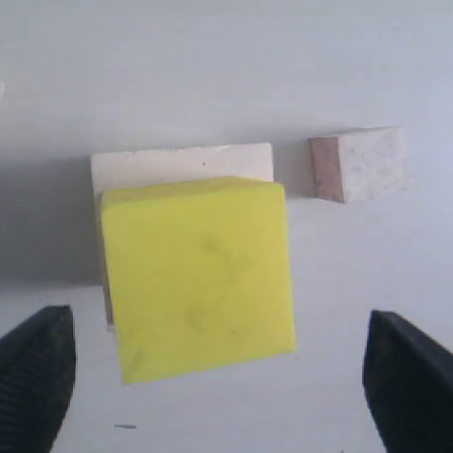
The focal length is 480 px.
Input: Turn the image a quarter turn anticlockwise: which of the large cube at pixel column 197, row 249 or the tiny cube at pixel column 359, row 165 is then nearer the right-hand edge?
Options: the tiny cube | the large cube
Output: the large cube
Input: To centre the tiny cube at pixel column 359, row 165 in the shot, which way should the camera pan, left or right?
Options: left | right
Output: right
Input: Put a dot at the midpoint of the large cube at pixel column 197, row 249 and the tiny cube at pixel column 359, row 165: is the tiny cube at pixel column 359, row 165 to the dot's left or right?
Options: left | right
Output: right
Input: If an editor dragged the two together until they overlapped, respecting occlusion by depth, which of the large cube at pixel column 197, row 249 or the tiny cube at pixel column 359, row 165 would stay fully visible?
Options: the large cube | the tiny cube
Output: the large cube
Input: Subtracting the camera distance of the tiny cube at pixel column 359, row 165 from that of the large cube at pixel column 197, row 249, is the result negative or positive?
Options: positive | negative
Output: negative
